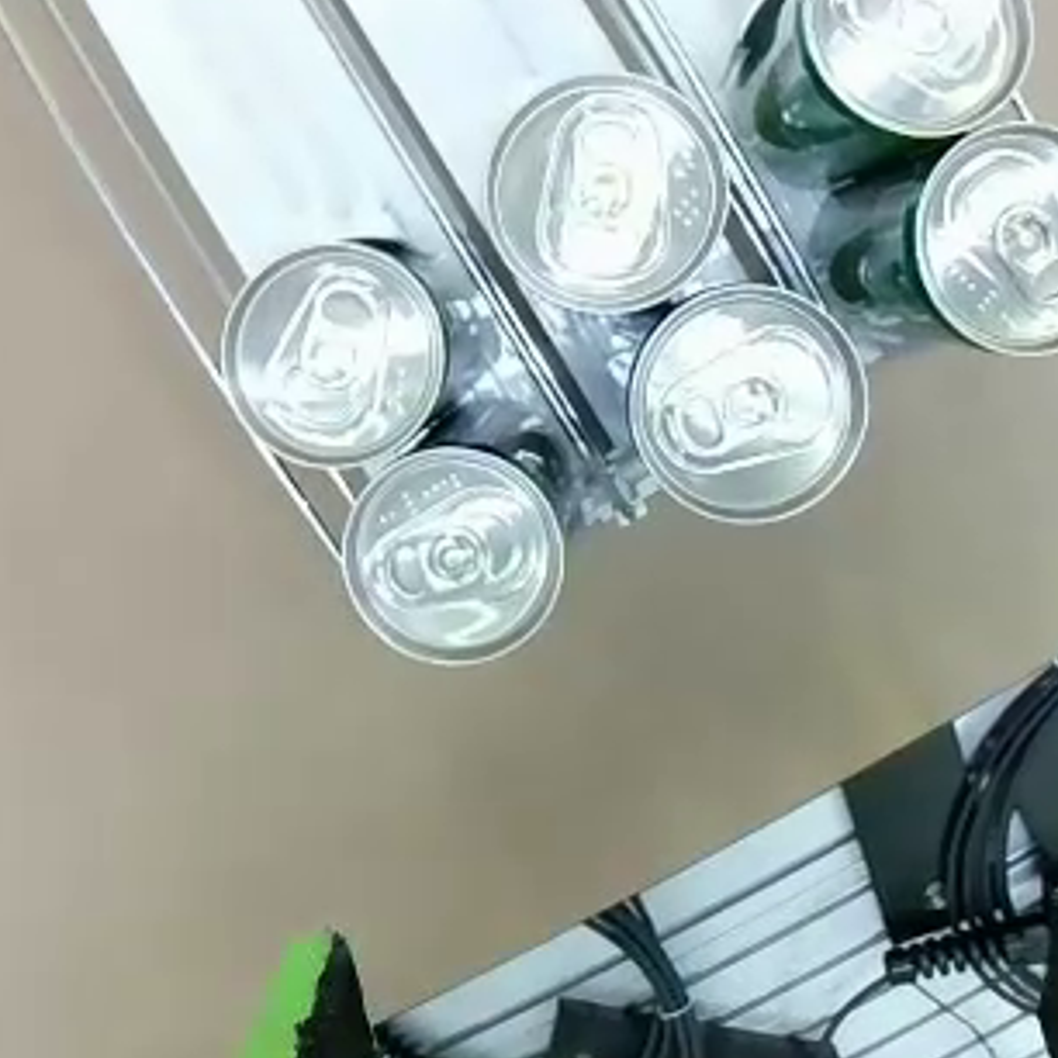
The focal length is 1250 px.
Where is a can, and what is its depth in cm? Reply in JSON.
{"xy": [606, 178], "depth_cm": 25.3}
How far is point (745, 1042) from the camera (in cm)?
62.3
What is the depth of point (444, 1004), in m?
0.619
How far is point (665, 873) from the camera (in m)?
0.448
